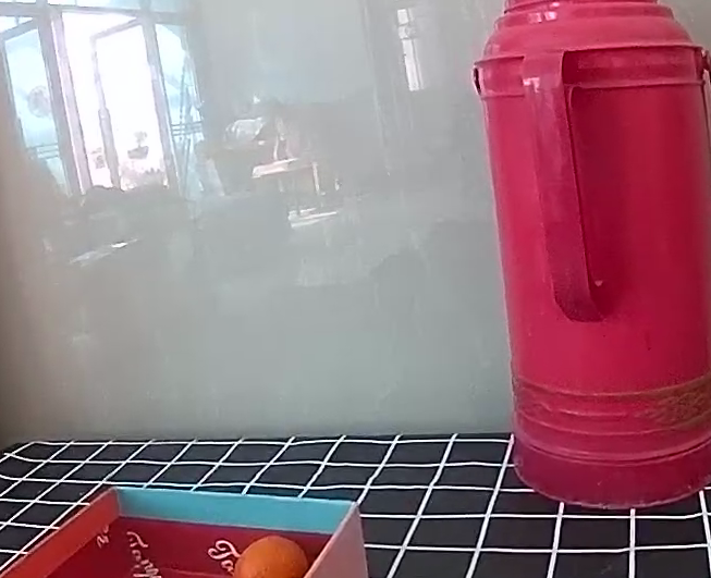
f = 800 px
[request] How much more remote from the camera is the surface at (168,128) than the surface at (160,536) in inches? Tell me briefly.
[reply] Close to 8.2 inches.
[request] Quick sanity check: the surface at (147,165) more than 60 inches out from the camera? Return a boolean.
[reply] False
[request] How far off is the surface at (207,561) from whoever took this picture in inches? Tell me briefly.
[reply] Its depth is about 18.0 inches.
